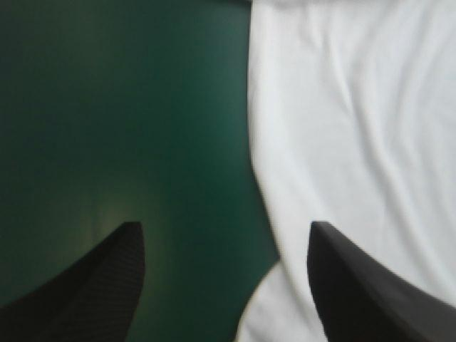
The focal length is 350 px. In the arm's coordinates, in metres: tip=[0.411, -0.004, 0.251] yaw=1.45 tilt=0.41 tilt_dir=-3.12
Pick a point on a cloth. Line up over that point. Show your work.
Cloth: at (352, 78)
Going straight down, the gripper lands at: (241, 199)
Gap right in the picture ≈ 0.097 m
Gap up in the picture ≈ 0.098 m
Picture right, in the arm's axes = (cos(yaw), sin(yaw)) = (cos(1.45), sin(1.45)) = (0.121, 0.993)
Picture up, in the arm's axes = (-sin(yaw), cos(yaw)) = (-0.993, 0.121)
Move = gap right × picture right + gap up × picture up = 0.097 × (0.121, 0.993) + 0.098 × (-0.993, 0.121) = (-0.086, 0.108) m
Target = tip + move = (0.411, -0.004) + (-0.086, 0.108) = (0.325, 0.104) m
Distance to move = √((-0.086)² + 0.108²) = 0.138 m
Lined up to begin with (within 0.02 m)? 0.138 ≥ 0.02, so no
